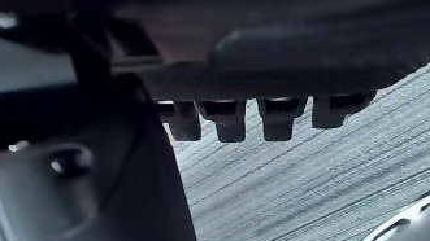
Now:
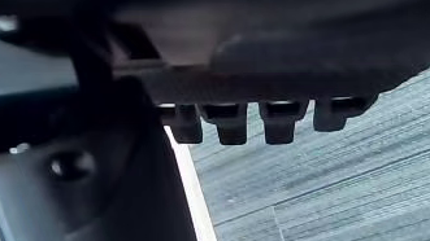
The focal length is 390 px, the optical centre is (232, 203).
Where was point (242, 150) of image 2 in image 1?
[212, 203]
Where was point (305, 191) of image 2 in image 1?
[274, 236]
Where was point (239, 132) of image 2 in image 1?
on the gripper
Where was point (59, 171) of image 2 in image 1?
on the gripper
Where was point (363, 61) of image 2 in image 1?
on the gripper
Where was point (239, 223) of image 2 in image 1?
out of view
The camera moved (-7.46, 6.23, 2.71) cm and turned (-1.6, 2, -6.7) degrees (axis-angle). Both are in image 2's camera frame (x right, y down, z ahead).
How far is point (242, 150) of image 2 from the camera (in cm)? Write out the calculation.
In image 1: (212, 203)
Lens distortion: small
With the camera's turn undone = (212, 203) rotated by (1.6, -2, 6.7) degrees = (199, 189)
Shift in x = 199 − 242 = -43 px
Pixels from centre = 199 − 232 = -33 px
Depth = (focal length × move right − pixels from centre × move ahead) / shift = (390 × (-7.46) − (-33) × 2.71) / (-43) = (-2909.4 − (-89.43)) / (-43) = -2819.97 / (-43) = 65.6 cm
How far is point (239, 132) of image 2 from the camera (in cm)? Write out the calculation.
In image 1: it moves with the camera, so can't triangulate
Depth by eye ≈ 11.7 cm
